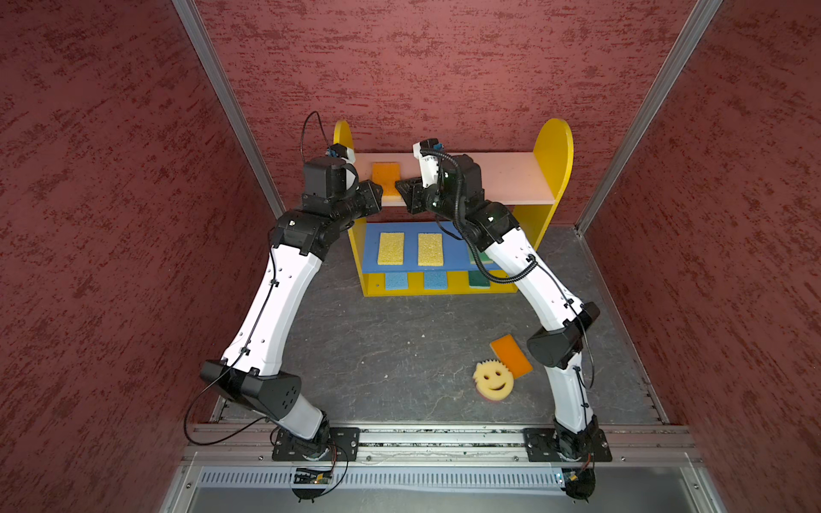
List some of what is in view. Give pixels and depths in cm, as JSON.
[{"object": "aluminium rail frame", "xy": [653, 469], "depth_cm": 76.7}, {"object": "yellow smiley face sponge", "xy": [492, 379], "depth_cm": 82.6}]
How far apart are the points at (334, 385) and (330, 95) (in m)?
0.813
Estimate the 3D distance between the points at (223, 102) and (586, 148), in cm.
111.6
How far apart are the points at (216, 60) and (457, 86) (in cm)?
63.8
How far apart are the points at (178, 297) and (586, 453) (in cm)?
99.5
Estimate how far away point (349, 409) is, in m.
0.807
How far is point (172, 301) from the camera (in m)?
0.700
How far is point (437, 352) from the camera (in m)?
0.907
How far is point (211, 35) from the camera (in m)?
0.776
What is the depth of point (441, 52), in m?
0.790
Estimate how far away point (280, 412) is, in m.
0.458
